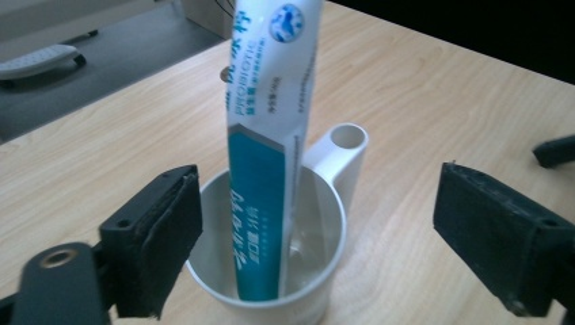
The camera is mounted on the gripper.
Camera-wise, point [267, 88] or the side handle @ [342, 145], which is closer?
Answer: Point [267, 88]
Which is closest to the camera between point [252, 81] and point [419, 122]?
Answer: Point [252, 81]
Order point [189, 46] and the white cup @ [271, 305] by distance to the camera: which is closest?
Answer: The white cup @ [271, 305]
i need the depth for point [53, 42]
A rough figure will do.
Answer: About 1054 millimetres
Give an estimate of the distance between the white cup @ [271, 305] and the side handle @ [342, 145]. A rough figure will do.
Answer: About 93 millimetres
